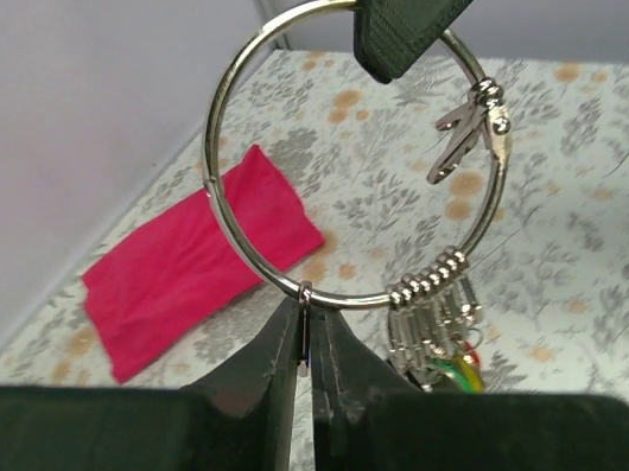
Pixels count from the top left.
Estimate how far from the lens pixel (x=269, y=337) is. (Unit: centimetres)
10.4 cm
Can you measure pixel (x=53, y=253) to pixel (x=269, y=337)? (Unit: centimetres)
67.1 cm
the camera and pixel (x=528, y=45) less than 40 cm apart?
no
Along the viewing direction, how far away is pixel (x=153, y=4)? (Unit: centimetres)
69.9 cm
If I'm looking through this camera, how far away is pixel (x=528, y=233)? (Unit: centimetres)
47.6 cm
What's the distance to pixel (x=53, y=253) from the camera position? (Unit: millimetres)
664 mm
